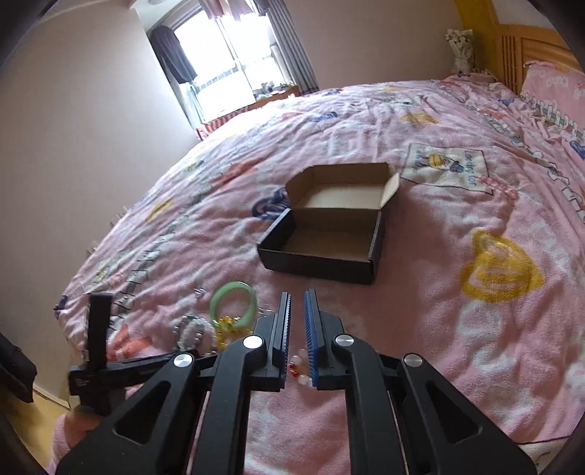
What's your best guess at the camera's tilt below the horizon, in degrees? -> 41
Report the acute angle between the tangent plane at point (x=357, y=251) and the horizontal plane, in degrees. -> 7
